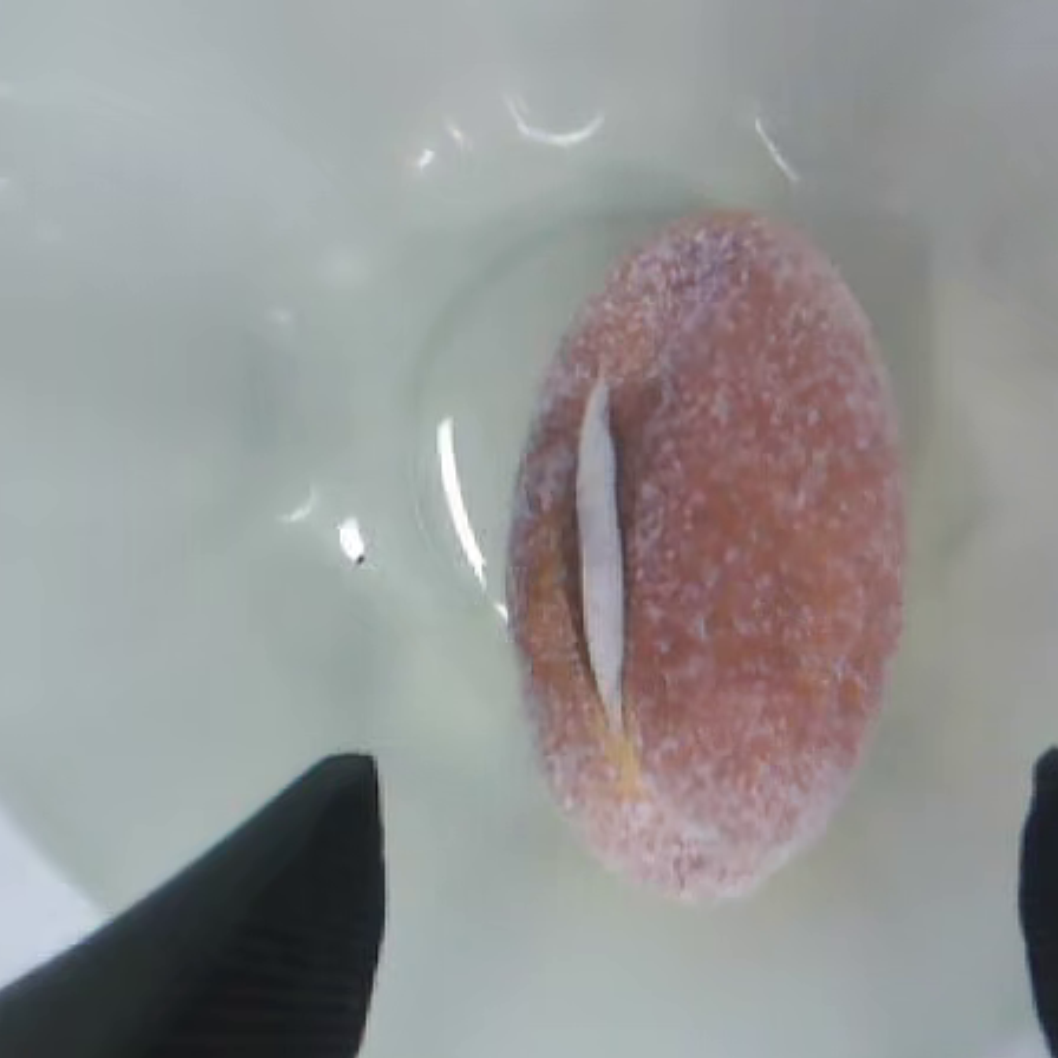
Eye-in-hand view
Want the bread at 709,558 closer to the image centre? Push it from which side, right or left?
A. right
B. left
A
Compared with the left side of the image, does the right side show more or less of the bread at 709,558?
A. more
B. less
A
